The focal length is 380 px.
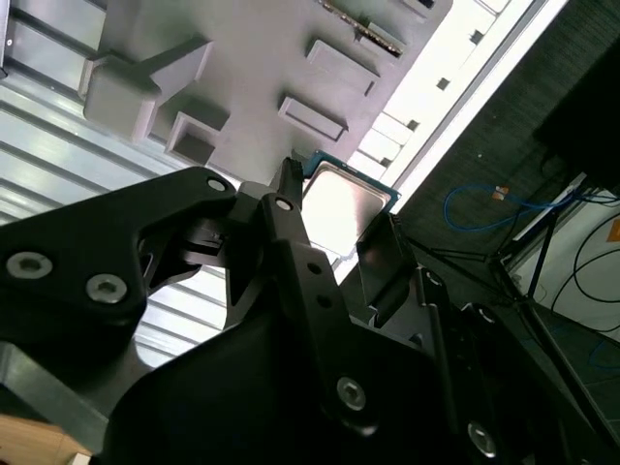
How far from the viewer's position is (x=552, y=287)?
1.362m

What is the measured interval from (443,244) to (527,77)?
24.10 inches

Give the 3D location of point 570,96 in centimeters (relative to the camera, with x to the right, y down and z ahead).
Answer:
(76.5, -39.3, 111.2)

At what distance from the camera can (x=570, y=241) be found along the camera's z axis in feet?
4.101

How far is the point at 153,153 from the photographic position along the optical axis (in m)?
0.348

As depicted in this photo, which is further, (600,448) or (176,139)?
(176,139)

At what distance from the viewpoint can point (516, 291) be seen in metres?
1.150

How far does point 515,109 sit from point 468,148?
171mm

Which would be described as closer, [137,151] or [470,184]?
[137,151]

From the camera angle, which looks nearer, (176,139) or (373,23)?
(373,23)

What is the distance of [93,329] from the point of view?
62 millimetres

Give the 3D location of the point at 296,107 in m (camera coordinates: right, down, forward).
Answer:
(-0.010, -0.099, 0.307)

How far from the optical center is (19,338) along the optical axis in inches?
2.43

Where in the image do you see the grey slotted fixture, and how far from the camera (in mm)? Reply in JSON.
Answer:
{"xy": [252, 58], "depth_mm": 296}

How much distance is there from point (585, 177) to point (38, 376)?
1.229 m

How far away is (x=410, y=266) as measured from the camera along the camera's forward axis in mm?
129

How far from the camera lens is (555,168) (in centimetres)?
124.7

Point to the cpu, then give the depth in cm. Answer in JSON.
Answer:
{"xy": [346, 199], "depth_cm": 14.9}

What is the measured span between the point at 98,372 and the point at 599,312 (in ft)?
5.925
